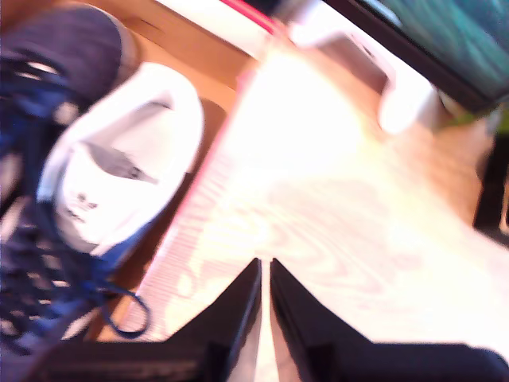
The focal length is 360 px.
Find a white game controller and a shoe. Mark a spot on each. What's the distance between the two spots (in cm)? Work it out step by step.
White game controller: at (319, 25), depth: about 35.8 cm
Shoe: at (115, 167), depth: about 24.1 cm
Offset across the image: about 21.3 cm
Depth offset = 35.8 - 24.1 = 11.7 cm
Total distance = sqrt(offset across the image^2 + depth offset^2) = sqrt(21.3^2 + 11.7^2) = 24.3 cm
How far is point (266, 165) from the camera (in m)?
0.348
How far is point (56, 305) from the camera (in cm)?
22.0
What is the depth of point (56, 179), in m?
0.223
